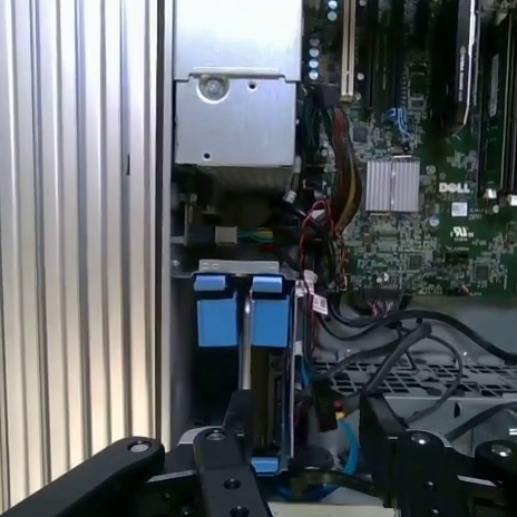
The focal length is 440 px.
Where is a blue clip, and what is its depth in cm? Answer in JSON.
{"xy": [217, 312], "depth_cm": 24.4}
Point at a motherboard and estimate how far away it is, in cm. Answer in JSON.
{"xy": [487, 108], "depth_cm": 35.7}
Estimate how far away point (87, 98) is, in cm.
39.2
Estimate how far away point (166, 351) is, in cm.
23.4
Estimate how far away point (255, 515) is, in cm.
8.1
